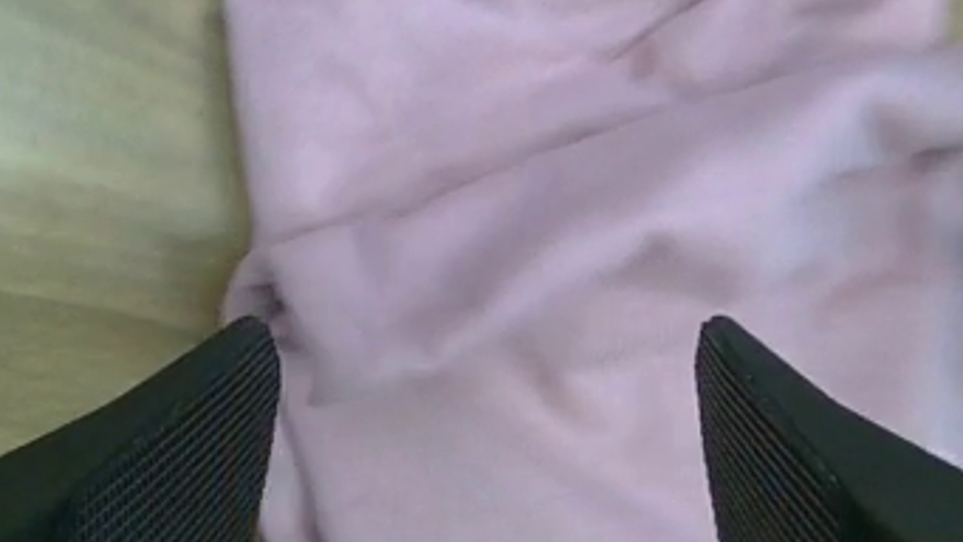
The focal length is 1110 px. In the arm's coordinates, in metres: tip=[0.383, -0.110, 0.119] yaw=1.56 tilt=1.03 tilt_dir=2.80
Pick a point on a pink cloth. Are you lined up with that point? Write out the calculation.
Pink cloth: pixel (560, 125)
Where the gripper would land, going straight down: (303, 311)
Offset right in the image ≈ 0.068 m
Offset up in the image ≈ 0.043 m
Image right, in the arm's axes = (cos(yaw), sin(yaw)) = (cos(1.56), sin(1.56)) = (0.011, 1.000)
Image up, in the arm's axes = (-sin(yaw), cos(yaw)) = (-1.000, 0.011)
Move = offset right × image right + offset up × image up = 0.068 × (0.011, 1.000) + 0.043 × (-1.000, 0.011) = (-0.042, 0.068) m
Target = tip + move = (0.383, -0.110) + (-0.042, 0.068) = (0.341, -0.042) m
Distance to move = √((-0.042)² + 0.068²) = 0.080 m
Lined up (within 0.02 m)? 0.080 ≥ 0.02, so no
